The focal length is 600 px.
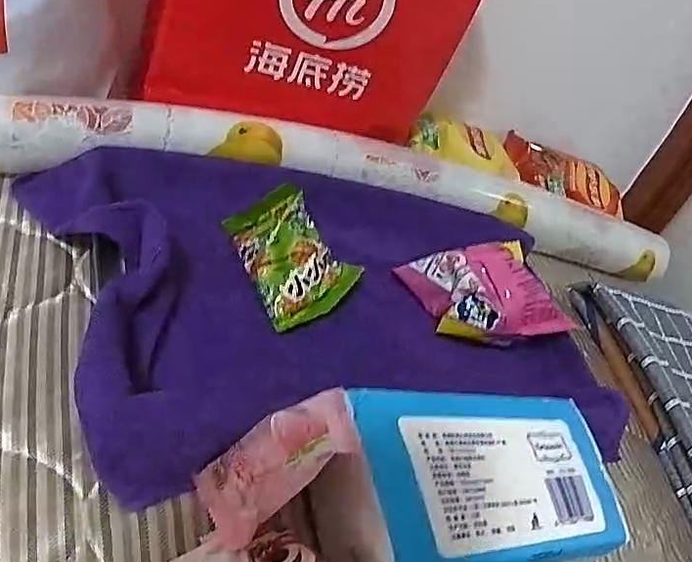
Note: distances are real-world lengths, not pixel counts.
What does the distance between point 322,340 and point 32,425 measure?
0.558 feet

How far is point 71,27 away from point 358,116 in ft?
0.761

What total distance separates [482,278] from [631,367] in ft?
0.674

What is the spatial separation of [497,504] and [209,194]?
0.262 metres

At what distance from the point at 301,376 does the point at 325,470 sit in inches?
2.84

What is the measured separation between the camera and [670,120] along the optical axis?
751 millimetres

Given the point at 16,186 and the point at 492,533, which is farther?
the point at 16,186

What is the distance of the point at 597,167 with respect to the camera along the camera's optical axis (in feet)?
2.386

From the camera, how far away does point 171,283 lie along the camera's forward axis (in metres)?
0.307

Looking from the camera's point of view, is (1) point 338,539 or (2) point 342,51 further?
(2) point 342,51

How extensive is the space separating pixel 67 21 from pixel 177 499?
302 millimetres

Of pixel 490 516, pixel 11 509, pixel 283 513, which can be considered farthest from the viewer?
pixel 283 513

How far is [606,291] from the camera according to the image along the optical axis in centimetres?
53.0

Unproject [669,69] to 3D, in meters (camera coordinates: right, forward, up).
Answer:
(0.438, 0.687, 0.300)

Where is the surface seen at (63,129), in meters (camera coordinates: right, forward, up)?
(-0.169, 0.339, 0.102)

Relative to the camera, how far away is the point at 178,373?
285 mm

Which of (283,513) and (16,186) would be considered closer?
(283,513)

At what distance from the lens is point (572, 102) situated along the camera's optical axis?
69.3 cm

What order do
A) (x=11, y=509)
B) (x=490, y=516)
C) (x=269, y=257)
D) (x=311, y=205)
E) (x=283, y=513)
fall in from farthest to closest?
(x=311, y=205)
(x=269, y=257)
(x=283, y=513)
(x=490, y=516)
(x=11, y=509)

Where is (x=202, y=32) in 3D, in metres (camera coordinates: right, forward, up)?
(-0.091, 0.396, 0.181)

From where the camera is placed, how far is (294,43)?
0.423m

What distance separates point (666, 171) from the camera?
30.43 inches

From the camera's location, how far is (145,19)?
0.439 meters
